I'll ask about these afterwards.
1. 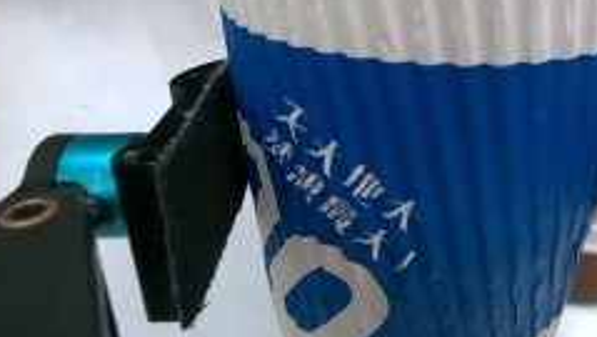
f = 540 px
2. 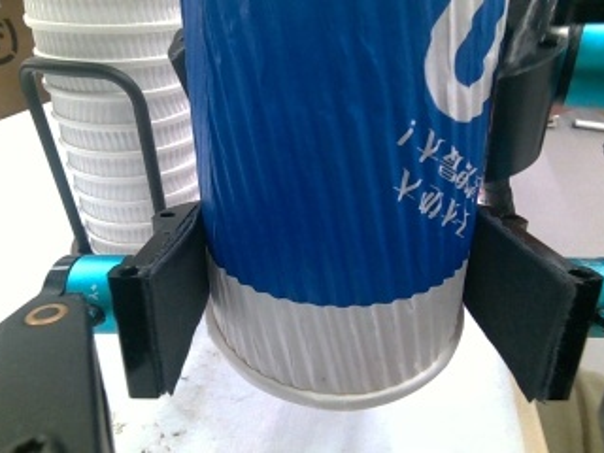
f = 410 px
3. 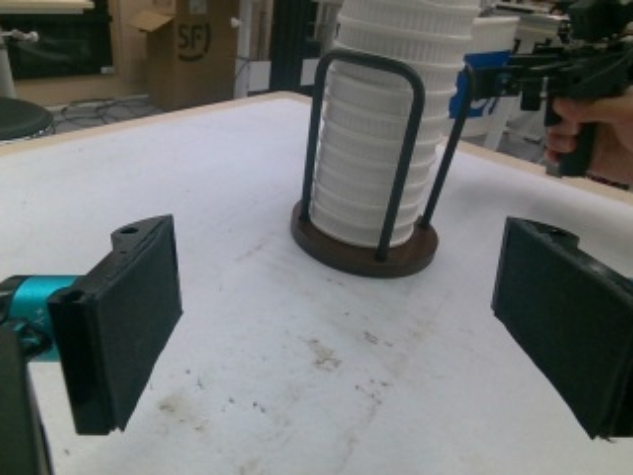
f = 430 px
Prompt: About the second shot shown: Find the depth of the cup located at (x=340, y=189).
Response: 2.7 inches

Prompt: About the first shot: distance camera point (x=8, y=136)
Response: 10.3 inches

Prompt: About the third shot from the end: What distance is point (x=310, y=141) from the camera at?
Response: 3.0 inches

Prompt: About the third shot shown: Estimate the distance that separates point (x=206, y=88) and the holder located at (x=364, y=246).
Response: 96.9 inches

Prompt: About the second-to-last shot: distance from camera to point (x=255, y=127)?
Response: 2.6 inches

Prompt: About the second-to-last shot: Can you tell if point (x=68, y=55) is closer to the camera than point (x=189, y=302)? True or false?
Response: false

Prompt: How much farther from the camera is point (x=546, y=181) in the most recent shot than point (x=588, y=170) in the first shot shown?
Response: 17.1 inches

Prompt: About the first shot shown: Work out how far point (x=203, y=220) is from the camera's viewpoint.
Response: 3.5 inches

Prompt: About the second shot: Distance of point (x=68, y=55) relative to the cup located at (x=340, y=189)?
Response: 6.8 inches

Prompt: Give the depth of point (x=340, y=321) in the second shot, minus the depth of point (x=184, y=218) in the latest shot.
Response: -8.9 inches

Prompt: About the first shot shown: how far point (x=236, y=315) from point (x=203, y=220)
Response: 4.8 inches

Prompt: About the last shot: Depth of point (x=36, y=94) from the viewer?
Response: 85.0 inches

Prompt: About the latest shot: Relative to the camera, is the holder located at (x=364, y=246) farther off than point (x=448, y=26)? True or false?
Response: true

